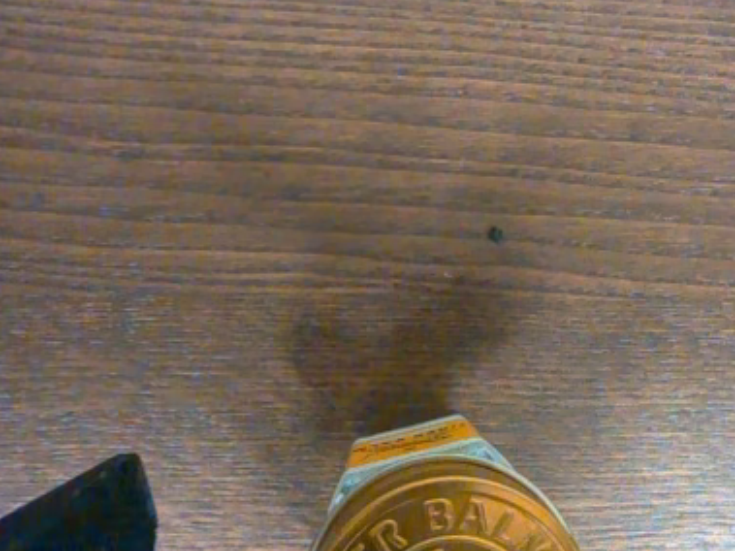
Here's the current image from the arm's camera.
Find out if point 0,125 is farther than 300 mm from the camera
(yes/no)
No
i need the depth for point 256,16
Answer in millimetres. Digits only.
146
Quick one: depth of the gold-lidded Tiger Balm jar at 450,544, in millimetres? Digits only.
82
Let me know the depth of point 127,175. Answer in millimetres. Digits only.
144
Find the distance between point 677,6 and the camera. Answer in millimetres. Digits only.
141
How far is point 158,173 from where the picture was taken, in millimetres? Digits only.
144
Depth of point 640,107 from the viewer, in millimetres? Digits only.
140
What's the straight distance from point 0,125 over to the gold-lidded Tiger Balm jar at 450,544, in millimetres? Digits only.
129
